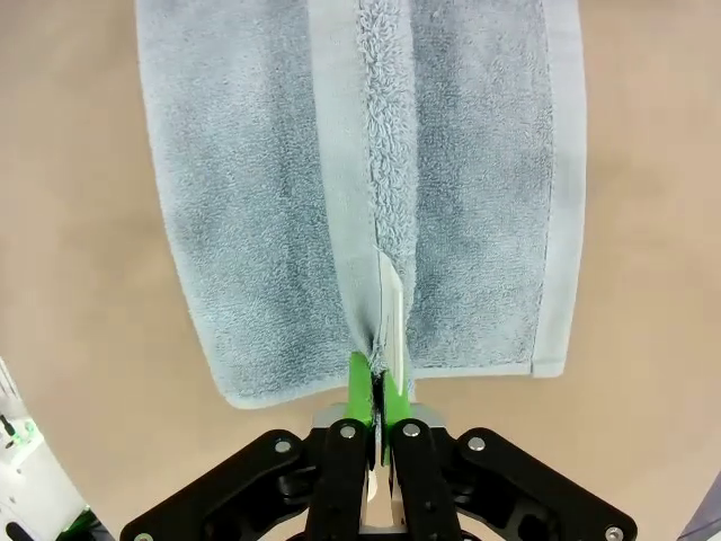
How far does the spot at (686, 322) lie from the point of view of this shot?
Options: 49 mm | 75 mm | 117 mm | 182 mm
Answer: 182 mm
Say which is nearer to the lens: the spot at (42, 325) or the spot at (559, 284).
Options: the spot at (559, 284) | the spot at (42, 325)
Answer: the spot at (559, 284)
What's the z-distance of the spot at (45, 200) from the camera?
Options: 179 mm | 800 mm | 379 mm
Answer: 179 mm
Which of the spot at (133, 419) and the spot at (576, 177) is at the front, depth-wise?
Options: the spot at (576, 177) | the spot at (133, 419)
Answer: the spot at (576, 177)
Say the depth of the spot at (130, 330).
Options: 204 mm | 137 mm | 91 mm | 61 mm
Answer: 204 mm
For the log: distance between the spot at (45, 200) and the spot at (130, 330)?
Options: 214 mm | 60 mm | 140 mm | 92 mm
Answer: 92 mm
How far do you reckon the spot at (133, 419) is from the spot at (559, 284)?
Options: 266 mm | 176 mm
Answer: 266 mm
